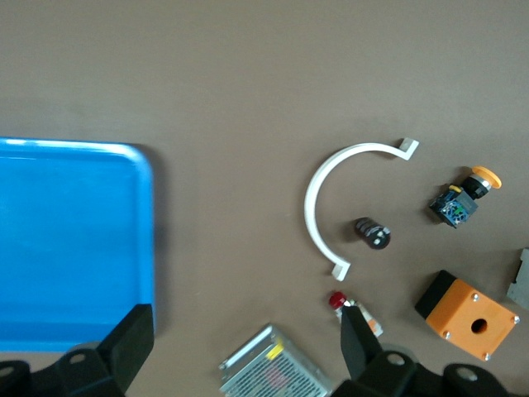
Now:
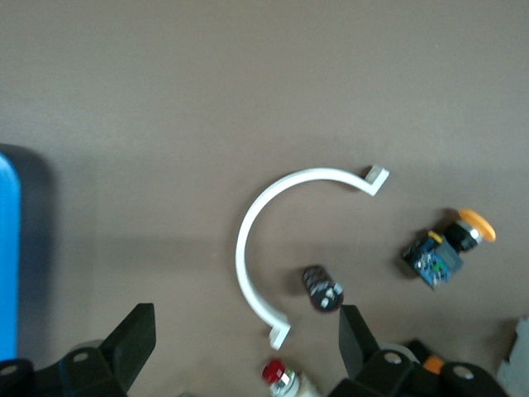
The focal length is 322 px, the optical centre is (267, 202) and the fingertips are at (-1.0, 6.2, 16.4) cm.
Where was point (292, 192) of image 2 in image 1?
[345, 163]
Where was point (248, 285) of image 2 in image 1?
[317, 235]
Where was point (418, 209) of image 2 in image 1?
[441, 169]
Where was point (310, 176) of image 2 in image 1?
[358, 150]
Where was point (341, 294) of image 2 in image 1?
[389, 234]
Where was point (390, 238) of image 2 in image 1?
[420, 193]
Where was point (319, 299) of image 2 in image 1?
[373, 239]
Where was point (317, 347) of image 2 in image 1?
[369, 281]
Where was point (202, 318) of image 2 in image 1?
[280, 264]
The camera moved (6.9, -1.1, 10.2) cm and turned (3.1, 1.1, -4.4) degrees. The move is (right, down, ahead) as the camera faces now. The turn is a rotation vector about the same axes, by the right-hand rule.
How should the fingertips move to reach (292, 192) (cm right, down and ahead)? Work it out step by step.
Match in image 1: (345, 163)
Lens distortion: small
Corrected for the turn = (345, 163) rotated by (-3.1, -1.1, 4.4) degrees = (340, 186)
Disparity in x = 340 - 292 = 48 px
Pixels from centre = 340 - 267 = 73 px
Depth = (focal length * move right - pixels from centre * move ahead) / disparity = (322 * 6.9 - 73 * 10.2) / 48 = (2221.8 - 744.6) / 48 = 1477.2 / 48 = 30.8 cm
Right of the camera = (x - centre x) * depth / focal length = (292 - 267) * 30.8 / 322 = 2.4 cm
Down from the camera = (y - centre y) * depth / focal length = (192 - 202) * 30.8 / 322 = -1.0 cm
From the fingertips = (right, down, depth) - fingertips = (2.4, -1.0, 30.8) - (-1.0, 6.2, 16.4) = (3.4, -7.2, 14.4) cm
Would closing now pinch that exact spot? no
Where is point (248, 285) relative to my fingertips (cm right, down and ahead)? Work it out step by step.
Match in image 1: (317, 235)
Lens distortion: small
Corrected for the turn = (317, 235) rotated by (-3.1, -1.1, 4.4) degrees = (308, 256)
Disparity in x = 308 - 248 = 60 px
Pixels from centre = 308 - 267 = 41 px
Depth = (focal length * move right - pixels from centre * move ahead) / disparity = (322 * 6.9 - 41 * 10.2) / 60 = (2221.8 - 418.2) / 60 = 1803.6 / 60 = 30.1 cm
Right of the camera = (x - centre x) * depth / focal length = (248 - 267) * 30.1 / 322 = -1.8 cm
Down from the camera = (y - centre y) * depth / focal length = (285 - 202) * 30.1 / 322 = 7.8 cm
From the fingertips = (right, down, depth) - fingertips = (-1.8, 7.8, 30.1) - (-1.0, 6.2, 16.4) = (-0.8, 1.6, 13.7) cm
Would closing now pinch that exact spot? no
